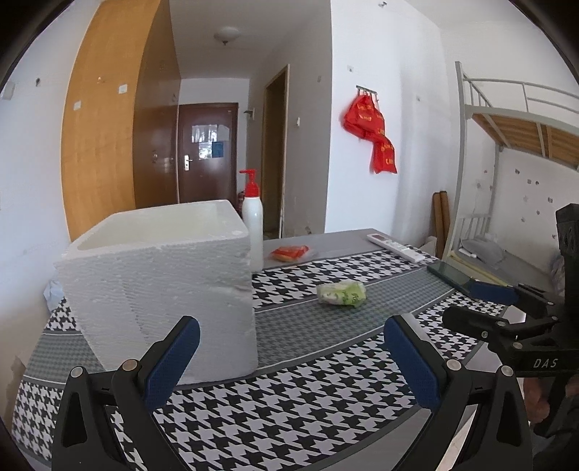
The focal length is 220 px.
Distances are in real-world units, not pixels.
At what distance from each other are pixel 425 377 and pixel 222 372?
202 mm

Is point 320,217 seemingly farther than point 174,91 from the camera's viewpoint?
No

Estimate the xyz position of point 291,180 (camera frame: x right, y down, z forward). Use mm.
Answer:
(5, -665, 2004)

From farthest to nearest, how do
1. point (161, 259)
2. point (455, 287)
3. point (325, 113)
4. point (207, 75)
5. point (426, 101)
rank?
point (207, 75), point (426, 101), point (325, 113), point (455, 287), point (161, 259)

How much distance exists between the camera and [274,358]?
24.8cm

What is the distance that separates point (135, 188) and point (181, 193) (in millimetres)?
2527

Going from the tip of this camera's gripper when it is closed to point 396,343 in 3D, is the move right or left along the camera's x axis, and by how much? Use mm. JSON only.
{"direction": "right", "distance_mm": 51}

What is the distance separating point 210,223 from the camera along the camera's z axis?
0.292 m

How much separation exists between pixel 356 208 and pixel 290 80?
1428mm

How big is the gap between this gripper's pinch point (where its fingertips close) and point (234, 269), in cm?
6.0

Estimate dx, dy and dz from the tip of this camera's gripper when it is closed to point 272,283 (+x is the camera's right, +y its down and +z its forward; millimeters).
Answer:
(-35, 23, 283)

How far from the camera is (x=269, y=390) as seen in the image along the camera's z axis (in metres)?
0.204

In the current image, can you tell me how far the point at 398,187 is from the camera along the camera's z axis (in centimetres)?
172.6

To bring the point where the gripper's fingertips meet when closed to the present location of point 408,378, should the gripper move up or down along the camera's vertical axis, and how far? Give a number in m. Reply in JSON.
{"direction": "down", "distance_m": 0.020}

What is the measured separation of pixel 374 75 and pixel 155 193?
2.104 m

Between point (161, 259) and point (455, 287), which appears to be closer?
point (161, 259)

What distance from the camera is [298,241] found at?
62.1 cm

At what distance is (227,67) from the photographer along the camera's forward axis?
8.085ft

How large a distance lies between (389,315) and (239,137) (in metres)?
3.878

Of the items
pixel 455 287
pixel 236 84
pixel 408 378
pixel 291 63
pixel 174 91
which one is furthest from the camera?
pixel 236 84

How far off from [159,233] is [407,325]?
0.303 meters

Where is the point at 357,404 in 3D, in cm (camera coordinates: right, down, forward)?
(6.8, 15.8, 18.5)

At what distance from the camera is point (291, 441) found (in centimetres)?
14.8

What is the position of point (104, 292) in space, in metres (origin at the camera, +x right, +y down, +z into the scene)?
(-0.147, 0.032, 0.127)

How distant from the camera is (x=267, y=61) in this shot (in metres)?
2.185

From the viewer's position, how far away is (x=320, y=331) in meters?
0.295
